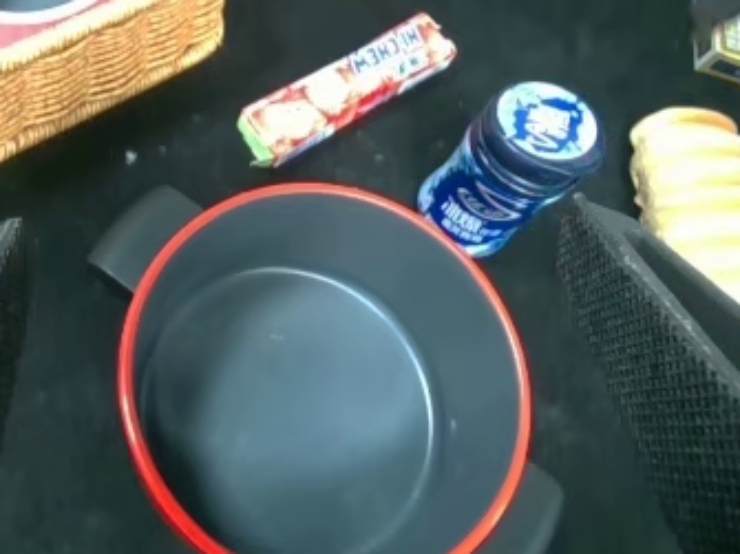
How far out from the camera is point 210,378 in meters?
0.297

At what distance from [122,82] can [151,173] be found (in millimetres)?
45

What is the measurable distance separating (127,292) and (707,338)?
0.643ft

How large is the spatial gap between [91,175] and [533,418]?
0.231 metres

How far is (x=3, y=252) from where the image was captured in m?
0.097

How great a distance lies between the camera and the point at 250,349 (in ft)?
1.006

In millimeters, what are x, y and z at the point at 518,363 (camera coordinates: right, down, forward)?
(51, 31, 271)

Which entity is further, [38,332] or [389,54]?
[389,54]

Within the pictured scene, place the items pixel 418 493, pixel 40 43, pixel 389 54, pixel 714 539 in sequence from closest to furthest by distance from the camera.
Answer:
pixel 714 539 < pixel 40 43 < pixel 418 493 < pixel 389 54

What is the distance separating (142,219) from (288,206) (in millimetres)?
57

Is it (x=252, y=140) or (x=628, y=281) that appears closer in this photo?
(x=628, y=281)

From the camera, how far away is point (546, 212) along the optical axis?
0.392 m

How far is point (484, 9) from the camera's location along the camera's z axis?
434 millimetres

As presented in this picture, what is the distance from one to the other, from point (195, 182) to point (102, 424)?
0.396 ft

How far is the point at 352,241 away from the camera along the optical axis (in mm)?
301

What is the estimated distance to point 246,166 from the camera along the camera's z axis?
1.124ft

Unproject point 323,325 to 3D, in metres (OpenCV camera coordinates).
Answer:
(-0.022, 0.022, 0.321)

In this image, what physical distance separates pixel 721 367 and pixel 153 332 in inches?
8.73

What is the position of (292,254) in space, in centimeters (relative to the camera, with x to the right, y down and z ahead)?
(-3.4, -1.0, 30.9)

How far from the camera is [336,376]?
31.6 cm

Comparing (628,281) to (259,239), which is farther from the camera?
(259,239)

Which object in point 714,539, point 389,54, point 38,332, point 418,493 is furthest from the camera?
point 389,54

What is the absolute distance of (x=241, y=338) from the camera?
0.307 meters
